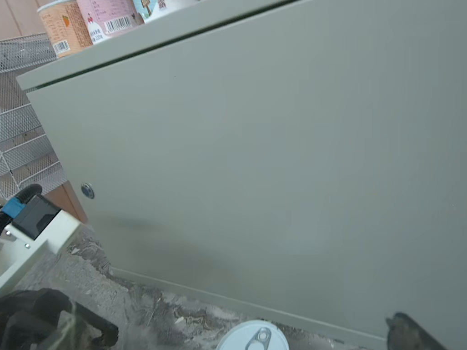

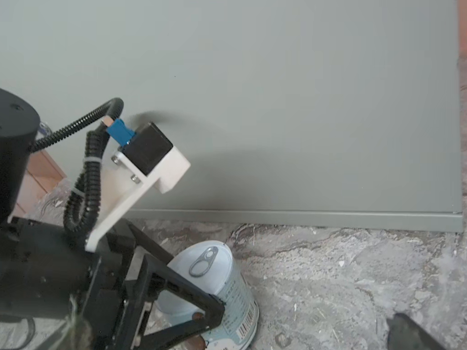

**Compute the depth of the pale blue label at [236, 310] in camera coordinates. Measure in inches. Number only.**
10.2

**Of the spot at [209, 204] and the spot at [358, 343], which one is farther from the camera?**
spot at [209, 204]

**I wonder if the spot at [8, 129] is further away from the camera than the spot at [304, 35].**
no

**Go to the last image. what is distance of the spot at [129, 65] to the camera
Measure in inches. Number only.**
11.6

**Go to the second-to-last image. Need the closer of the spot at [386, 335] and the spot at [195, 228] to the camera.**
spot at [386, 335]

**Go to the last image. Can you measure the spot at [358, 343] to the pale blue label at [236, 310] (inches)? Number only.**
3.8

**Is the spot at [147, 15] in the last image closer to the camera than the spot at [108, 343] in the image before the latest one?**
yes

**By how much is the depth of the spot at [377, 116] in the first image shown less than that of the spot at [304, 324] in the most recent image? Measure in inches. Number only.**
2.0

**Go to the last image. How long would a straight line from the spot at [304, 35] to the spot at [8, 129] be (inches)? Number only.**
7.4

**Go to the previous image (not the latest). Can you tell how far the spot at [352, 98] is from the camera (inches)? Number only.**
8.7

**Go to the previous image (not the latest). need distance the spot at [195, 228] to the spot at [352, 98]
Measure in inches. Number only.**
9.7

